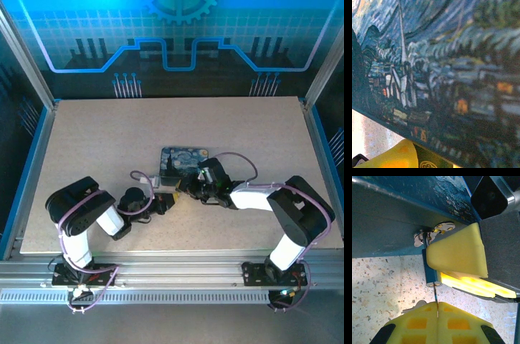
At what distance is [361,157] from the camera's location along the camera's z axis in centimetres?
17.7

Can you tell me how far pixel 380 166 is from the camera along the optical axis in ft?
0.23

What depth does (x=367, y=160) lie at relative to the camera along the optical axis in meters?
0.18

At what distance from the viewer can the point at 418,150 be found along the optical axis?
0.09m

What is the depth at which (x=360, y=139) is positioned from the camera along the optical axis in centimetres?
36.8

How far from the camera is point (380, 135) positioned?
27.7cm

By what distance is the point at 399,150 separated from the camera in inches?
3.09

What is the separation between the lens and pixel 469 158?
0.195 ft

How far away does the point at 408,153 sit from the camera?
0.247ft
